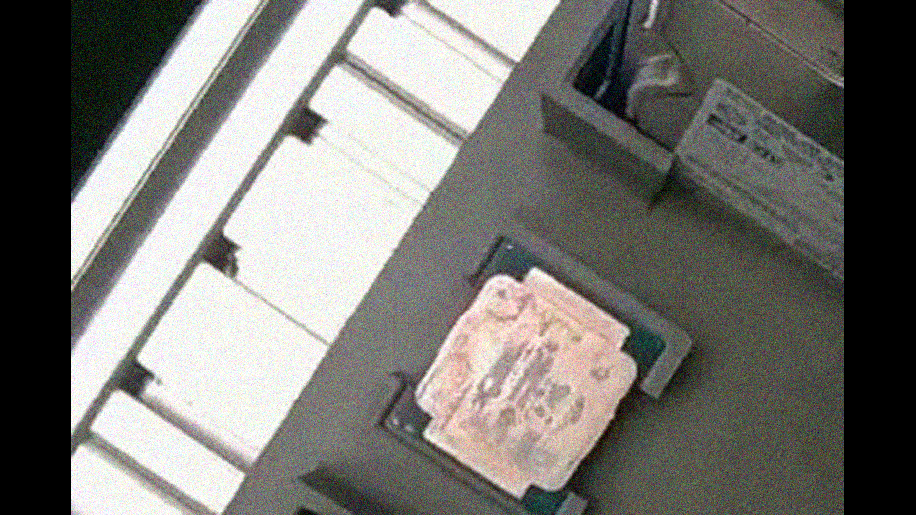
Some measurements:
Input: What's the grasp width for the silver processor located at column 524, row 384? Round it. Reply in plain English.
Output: To grasp the silver processor located at column 524, row 384, the gripper must open about 4 centimetres.
